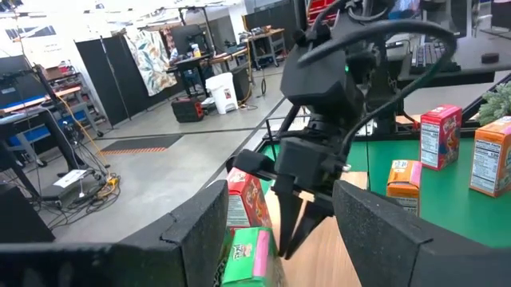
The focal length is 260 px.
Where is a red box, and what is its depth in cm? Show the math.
Position in the image: (441, 120)
Endpoints: (438, 170), (441, 105)
Size in pixels = sqrt((441 - 438)^2 + (170 - 105)^2) = 65 px
Actual size ≈ 13.7 cm
Distance = focal length * actual size / size in pixels = 260 * 13.7 / 65 = 54.8 cm
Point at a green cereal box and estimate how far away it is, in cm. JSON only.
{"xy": [254, 270], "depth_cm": 23.2}
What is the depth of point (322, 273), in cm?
34.9
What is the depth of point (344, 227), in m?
0.095
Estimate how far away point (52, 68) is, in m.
4.644
